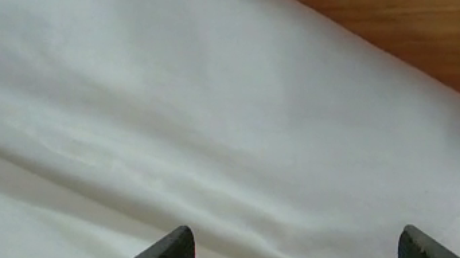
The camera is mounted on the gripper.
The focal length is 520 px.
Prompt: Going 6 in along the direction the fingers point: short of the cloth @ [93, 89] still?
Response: No.

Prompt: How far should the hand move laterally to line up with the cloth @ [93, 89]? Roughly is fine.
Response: For the cloth @ [93, 89]: 3 in left.

